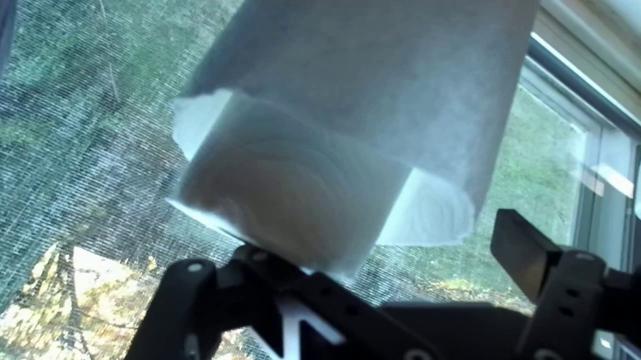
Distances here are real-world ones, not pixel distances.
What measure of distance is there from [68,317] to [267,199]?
157 mm

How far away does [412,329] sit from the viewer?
8.4cm

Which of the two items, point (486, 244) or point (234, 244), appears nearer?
point (234, 244)

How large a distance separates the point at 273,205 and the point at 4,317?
0.17m

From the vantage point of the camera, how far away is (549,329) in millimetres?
77

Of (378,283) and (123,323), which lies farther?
(378,283)

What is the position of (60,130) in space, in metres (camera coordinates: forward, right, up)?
(0.207, -0.148, 0.029)

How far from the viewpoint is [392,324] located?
77mm

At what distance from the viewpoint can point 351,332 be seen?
0.08m

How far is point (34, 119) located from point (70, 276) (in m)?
0.09

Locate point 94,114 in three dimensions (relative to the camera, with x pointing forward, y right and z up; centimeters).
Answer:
(21.6, -13.4, 3.9)

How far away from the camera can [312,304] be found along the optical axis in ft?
0.28

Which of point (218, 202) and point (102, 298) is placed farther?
point (102, 298)

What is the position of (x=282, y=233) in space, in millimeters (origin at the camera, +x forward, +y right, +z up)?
(115, -13, -16)

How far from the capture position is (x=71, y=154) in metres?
0.21

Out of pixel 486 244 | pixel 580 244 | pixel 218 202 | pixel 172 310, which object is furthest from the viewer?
pixel 580 244

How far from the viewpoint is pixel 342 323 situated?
8.1 centimetres

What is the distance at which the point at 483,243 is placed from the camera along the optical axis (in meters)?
0.32

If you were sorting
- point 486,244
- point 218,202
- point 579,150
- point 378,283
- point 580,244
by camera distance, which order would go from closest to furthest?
point 218,202, point 378,283, point 486,244, point 580,244, point 579,150

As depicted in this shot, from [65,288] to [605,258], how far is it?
44.1 centimetres

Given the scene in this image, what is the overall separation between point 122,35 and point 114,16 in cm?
1.2

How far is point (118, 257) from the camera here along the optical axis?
0.21 metres

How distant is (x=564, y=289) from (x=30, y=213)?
9.42 inches
